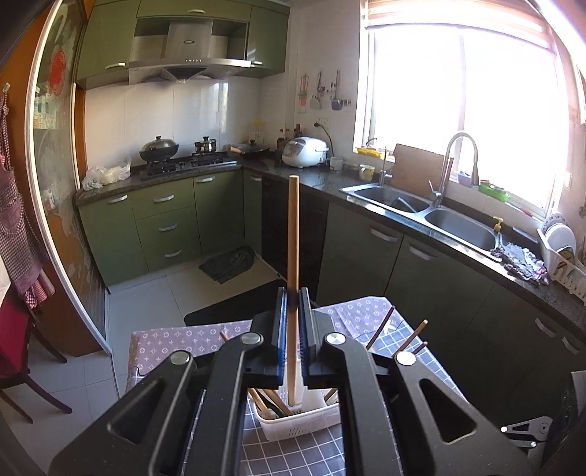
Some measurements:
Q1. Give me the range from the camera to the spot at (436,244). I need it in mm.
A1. 671 mm

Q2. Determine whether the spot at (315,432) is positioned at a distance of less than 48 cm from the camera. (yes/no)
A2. yes

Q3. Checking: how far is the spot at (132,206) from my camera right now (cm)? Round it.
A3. 123 cm

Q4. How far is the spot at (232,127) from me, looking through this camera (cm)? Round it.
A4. 195 cm

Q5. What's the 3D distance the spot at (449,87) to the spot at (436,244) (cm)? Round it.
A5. 105 cm

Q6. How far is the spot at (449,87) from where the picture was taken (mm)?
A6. 863 mm

